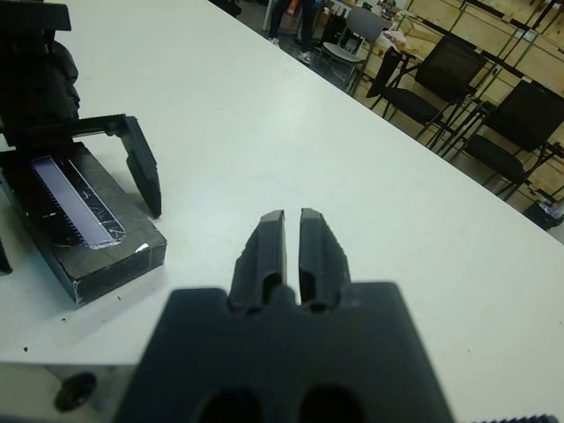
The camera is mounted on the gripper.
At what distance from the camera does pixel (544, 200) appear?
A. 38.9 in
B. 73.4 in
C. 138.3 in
B
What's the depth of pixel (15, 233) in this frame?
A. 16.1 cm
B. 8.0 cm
A
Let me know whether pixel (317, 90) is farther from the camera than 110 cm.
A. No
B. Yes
A
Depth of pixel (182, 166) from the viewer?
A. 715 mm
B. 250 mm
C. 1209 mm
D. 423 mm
B
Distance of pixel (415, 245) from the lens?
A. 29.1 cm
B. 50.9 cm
A
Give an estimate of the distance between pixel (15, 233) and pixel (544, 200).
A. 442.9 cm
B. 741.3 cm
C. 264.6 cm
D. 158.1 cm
C
